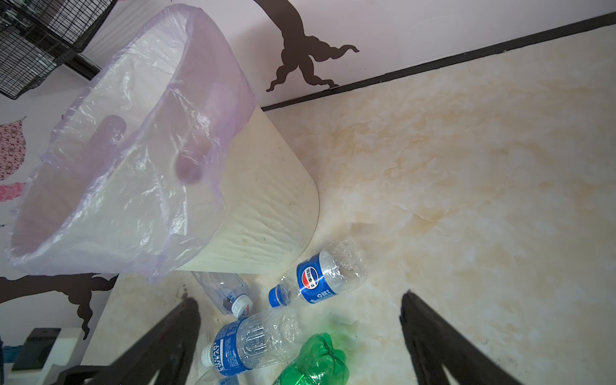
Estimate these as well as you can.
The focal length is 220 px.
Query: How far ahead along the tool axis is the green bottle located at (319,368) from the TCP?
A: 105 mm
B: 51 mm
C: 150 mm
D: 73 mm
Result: D
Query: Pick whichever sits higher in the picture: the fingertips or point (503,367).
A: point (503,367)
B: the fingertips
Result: B
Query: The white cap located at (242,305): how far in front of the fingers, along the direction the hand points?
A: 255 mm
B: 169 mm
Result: B
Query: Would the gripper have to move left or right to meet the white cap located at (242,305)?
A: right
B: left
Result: B
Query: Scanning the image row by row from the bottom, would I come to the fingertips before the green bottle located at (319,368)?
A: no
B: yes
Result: A
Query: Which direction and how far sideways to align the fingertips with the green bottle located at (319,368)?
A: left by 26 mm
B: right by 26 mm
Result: B
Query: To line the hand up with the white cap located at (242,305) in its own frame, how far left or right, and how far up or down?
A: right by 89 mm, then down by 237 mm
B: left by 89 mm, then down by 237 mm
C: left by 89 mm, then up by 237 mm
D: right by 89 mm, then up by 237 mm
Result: B
